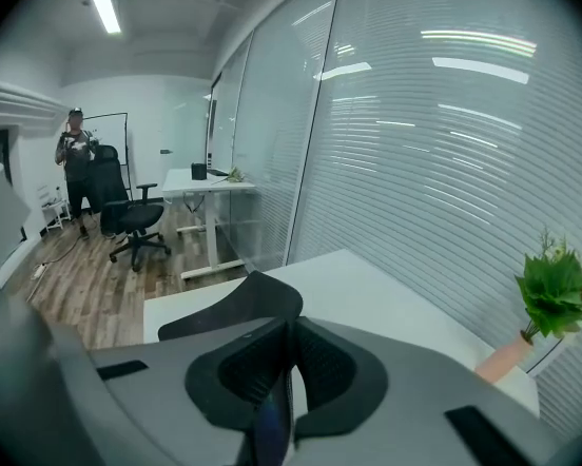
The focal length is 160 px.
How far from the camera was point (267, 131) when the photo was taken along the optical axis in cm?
98.2

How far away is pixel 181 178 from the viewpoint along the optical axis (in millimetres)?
1182

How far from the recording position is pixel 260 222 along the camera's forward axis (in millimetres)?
1199

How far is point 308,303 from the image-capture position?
330 mm

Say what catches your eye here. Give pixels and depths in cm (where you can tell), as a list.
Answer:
- person (77,167)
- desk (369,294): 37.9 cm

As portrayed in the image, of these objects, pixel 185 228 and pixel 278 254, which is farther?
pixel 185 228

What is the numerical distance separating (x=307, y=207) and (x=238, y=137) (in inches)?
45.78

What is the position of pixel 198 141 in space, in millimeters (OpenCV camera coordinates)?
(-2003, -1987, 2945)

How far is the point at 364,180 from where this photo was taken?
535 mm

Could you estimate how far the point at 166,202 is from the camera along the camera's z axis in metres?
2.951

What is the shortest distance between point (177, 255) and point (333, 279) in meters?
1.815

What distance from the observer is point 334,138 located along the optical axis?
60.2 cm

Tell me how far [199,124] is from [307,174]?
356.0cm

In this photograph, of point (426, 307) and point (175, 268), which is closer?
point (426, 307)

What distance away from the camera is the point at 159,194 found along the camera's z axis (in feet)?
9.304

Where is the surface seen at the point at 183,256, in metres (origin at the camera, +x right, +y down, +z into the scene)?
(-1.196, 0.259, 1.587)

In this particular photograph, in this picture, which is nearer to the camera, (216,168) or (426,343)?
(426,343)

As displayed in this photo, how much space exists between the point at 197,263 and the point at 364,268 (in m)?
1.626
